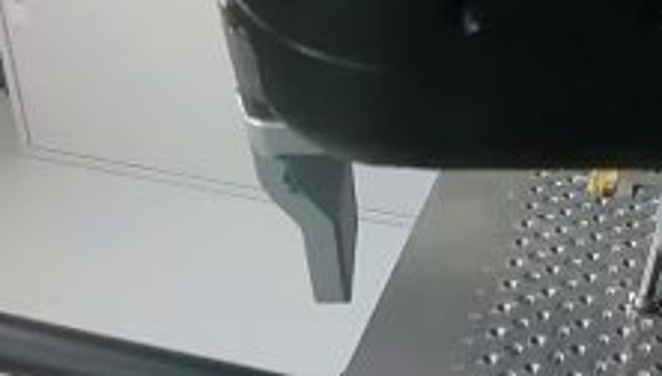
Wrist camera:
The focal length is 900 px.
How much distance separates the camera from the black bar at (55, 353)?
46.9 centimeters
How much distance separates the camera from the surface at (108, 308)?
154.7 centimeters
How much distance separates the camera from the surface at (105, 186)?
184.8 centimeters
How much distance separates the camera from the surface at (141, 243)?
169.3 centimeters
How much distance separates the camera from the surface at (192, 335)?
149.1 centimeters
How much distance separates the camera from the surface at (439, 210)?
53.0 centimeters
